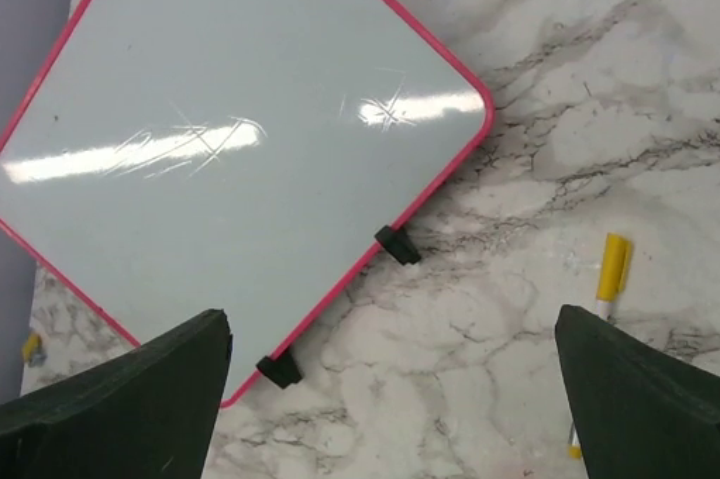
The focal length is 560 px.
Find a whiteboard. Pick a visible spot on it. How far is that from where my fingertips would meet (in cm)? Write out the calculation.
Where the fingertips would meet: at (392, 317), depth ~ 14.9 cm
Whiteboard: at (236, 114), depth ~ 39.9 cm
Forward = object depth - fingertip depth = 39.9 - 14.9 = 25.0 cm
Right of the fingertips ~ -12.4 cm
Down from the fingertips ~ -11.3 cm
Total distance = sqrt(forward**2 + right**2 + down**2) = sqrt(25.0**2 + (-12.4)**2 + (-11.3)**2) = 30.1 cm
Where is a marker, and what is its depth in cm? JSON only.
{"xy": [609, 272], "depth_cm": 34.3}
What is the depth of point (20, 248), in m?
0.76
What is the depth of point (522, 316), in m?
0.38
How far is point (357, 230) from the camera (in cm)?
40.7
